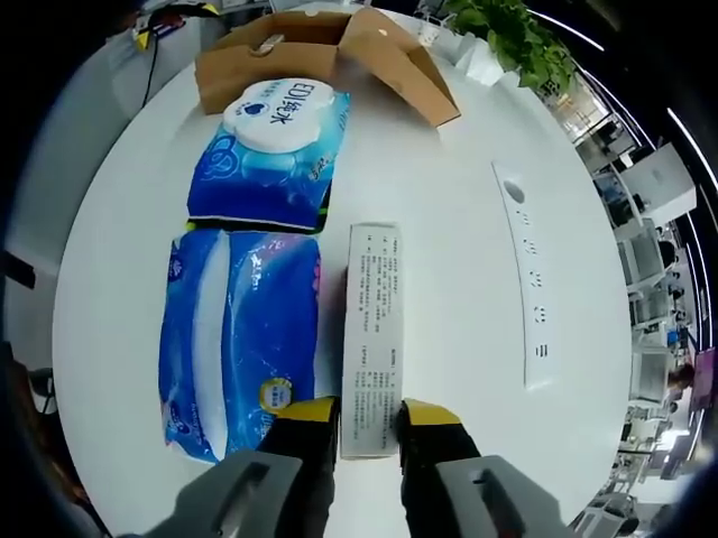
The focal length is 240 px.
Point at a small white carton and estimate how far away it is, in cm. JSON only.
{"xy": [375, 307], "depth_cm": 10.9}
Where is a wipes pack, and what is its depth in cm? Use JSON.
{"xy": [238, 342], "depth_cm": 9.2}
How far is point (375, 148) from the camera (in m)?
0.215
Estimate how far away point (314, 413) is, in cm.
9.0
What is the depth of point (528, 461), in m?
0.181
